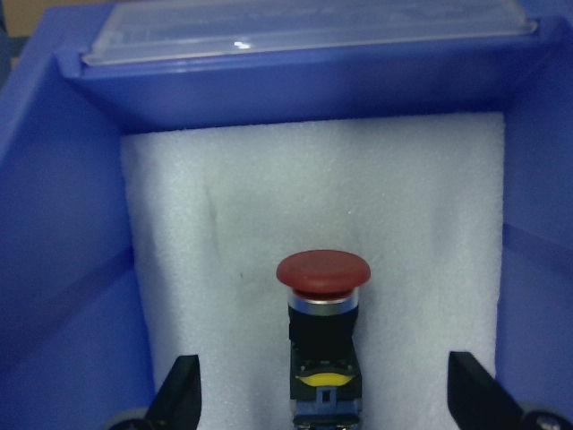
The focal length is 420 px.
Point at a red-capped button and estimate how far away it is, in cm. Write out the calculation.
Location: (320, 273)
Edge pixels: (277, 275), (370, 275)
Apparent span = 370 - 277 = 93 px
True span: about 3.9 cm
Depth = focal length * true span / apparent span = 420 * 3.9 / 93 = 17.6 cm
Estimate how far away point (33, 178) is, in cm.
14.0
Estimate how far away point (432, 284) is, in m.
0.211
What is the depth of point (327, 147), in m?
0.198
